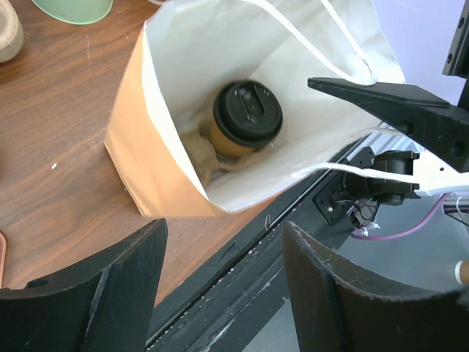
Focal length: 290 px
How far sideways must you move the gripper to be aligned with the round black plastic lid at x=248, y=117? Just about 2.0 centimeters to the right.
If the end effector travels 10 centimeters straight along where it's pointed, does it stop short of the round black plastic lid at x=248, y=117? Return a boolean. True
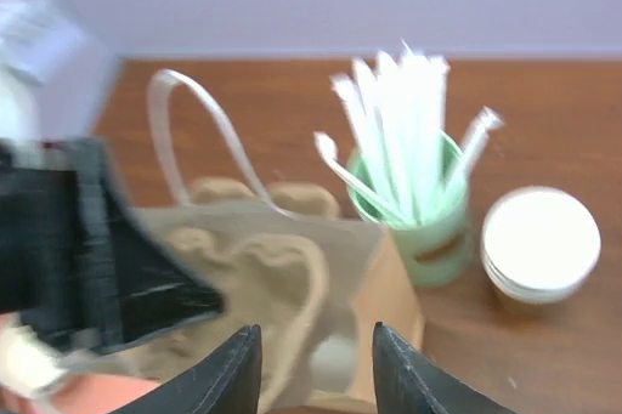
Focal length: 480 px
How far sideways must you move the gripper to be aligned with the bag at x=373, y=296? Just about 3.3 centimeters to the right.
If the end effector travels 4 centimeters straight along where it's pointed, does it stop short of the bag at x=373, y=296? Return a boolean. True
